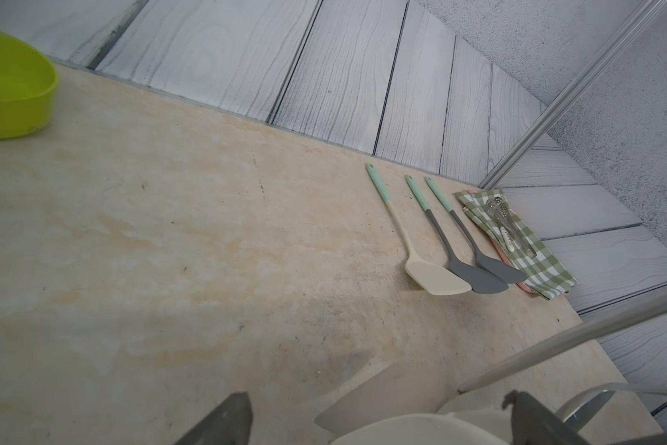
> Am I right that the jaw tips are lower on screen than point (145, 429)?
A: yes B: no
B
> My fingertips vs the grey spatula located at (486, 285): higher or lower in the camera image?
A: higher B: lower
B
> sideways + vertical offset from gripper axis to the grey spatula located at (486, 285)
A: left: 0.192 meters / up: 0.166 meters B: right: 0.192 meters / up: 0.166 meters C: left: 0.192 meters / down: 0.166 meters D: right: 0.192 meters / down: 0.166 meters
D
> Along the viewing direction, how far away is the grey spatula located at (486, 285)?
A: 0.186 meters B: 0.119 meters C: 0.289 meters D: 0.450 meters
D
